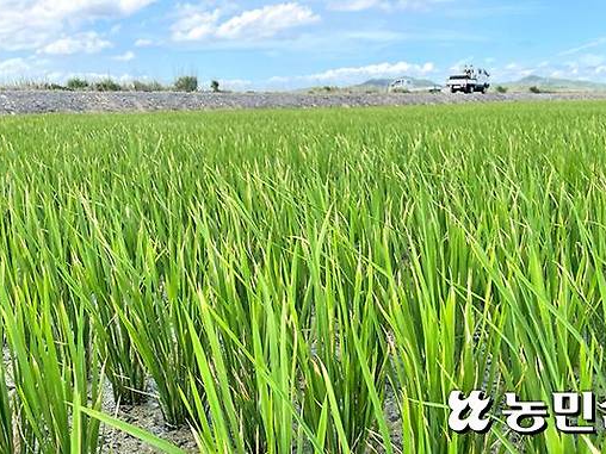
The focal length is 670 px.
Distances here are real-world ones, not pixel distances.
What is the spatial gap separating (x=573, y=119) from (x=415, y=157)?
386cm

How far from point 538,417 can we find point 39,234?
100 cm

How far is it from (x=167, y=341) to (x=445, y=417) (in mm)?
471

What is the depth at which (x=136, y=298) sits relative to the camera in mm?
995

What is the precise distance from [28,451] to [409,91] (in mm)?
31550

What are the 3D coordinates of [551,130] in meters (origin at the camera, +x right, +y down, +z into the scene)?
(1.45, -0.56, 3.84)

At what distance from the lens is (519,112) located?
8.10 m

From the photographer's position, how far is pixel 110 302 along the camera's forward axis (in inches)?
44.2

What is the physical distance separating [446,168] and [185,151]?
1.49 m

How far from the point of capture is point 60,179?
2044 mm

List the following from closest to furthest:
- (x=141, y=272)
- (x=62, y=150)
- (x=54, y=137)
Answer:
(x=141, y=272) → (x=62, y=150) → (x=54, y=137)

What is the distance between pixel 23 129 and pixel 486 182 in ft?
15.3

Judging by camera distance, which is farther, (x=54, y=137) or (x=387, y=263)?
(x=54, y=137)

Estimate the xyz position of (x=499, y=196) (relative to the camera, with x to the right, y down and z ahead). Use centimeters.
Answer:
(41, -6, 137)

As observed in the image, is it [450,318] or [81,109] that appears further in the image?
[81,109]

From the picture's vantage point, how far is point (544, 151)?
2.59 metres

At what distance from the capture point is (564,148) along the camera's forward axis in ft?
8.42

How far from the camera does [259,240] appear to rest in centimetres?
118

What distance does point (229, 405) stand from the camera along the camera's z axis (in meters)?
0.68

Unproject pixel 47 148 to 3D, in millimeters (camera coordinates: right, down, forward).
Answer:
(-1303, -401, 3430)

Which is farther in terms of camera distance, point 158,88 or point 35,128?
point 158,88

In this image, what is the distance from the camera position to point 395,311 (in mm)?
725

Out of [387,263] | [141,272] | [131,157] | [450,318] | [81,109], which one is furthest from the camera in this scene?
[81,109]
